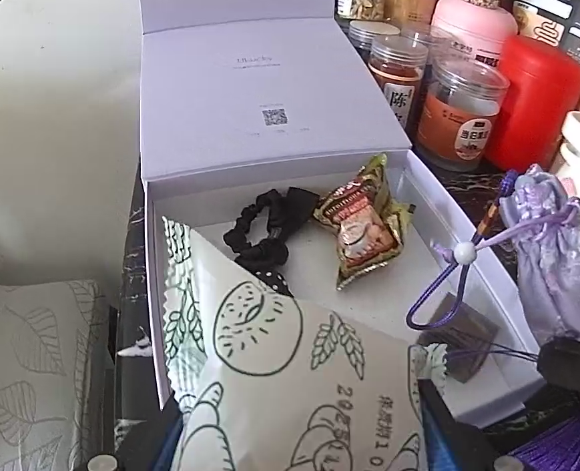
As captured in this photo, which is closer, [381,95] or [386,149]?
[386,149]

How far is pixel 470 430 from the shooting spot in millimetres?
82

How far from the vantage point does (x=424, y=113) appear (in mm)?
419

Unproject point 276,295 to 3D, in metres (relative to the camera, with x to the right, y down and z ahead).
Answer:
(-0.003, 0.015, 0.099)

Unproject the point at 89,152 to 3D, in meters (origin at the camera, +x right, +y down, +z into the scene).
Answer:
(-0.316, -0.136, 0.586)

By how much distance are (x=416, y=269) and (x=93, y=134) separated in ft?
1.67

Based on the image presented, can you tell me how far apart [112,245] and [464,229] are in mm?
639

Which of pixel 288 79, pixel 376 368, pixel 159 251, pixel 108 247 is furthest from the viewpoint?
pixel 108 247

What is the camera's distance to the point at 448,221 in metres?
0.31

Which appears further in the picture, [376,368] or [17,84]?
[17,84]

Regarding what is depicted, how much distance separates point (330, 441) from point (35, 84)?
0.62m

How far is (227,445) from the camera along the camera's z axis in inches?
2.78

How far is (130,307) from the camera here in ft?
0.94

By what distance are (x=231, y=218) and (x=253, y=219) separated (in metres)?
0.02

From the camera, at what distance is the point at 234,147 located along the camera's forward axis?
0.32m

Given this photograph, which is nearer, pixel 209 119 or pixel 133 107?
pixel 209 119

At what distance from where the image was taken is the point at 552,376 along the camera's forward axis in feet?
0.34

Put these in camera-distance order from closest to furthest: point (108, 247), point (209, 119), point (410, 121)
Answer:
point (209, 119) < point (410, 121) < point (108, 247)

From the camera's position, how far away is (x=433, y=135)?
418 millimetres

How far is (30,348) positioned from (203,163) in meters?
0.49

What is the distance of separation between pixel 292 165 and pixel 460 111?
19.6cm

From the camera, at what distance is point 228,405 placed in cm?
7.5

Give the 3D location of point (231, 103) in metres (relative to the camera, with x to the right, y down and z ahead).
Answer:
(-0.052, -0.116, 0.344)
